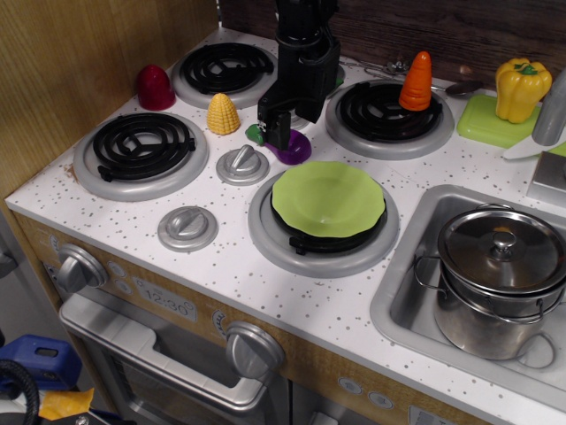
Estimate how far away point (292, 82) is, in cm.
47.4
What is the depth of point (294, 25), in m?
0.436
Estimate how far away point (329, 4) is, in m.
0.431
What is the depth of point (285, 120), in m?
0.479
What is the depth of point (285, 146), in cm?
50.8
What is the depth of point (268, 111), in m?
0.468
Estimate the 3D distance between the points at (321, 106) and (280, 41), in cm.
10.6
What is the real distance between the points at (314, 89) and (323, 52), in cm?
3.5
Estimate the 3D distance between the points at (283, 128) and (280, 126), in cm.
0.4
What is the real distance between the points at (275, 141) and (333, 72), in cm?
8.8
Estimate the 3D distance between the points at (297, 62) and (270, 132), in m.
0.079
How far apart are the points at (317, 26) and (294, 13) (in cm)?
2.7
